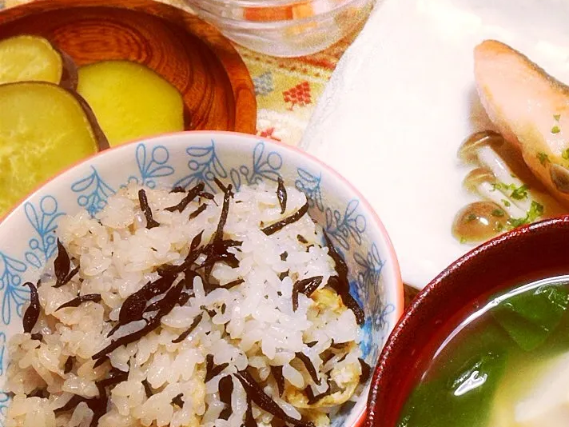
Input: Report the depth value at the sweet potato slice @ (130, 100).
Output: 14.9 inches
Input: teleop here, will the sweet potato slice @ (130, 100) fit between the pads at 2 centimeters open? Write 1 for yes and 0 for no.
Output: 0
